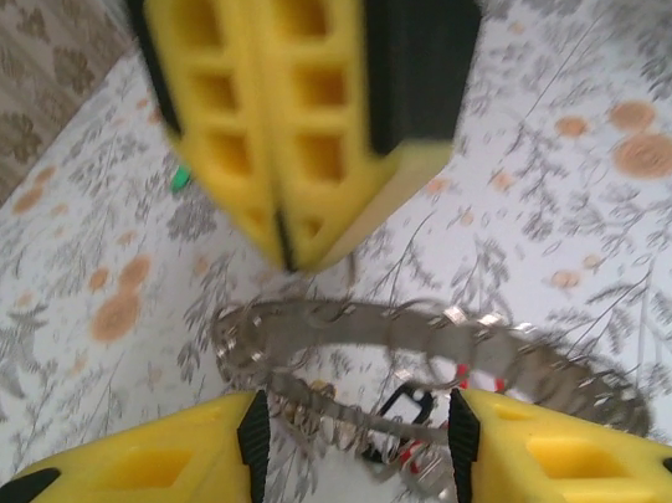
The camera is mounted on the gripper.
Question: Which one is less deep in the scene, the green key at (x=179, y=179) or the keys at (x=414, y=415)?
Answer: The keys are the nearer one.

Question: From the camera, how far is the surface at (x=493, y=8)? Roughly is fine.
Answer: About 459 mm from the camera.

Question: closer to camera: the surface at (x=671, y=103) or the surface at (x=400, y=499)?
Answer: The surface at (x=400, y=499) is nearer.

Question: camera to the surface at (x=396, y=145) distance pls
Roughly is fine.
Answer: The camera is 75 mm from the surface at (x=396, y=145).

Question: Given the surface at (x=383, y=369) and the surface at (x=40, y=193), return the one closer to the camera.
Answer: The surface at (x=383, y=369), it seems.

